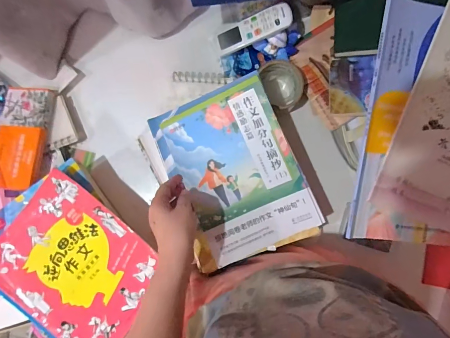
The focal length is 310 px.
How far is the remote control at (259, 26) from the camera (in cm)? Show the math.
Edge pixels: (218, 43), (292, 12)
True span across the line of sight ≈ 14.0 cm
Apparent span = sqrt((292 - 218)^2 + (43 - 12)^2) = 80 px
Depth = focal length * true span / apparent span = 310 * 14.0 / 80 = 54.2 cm
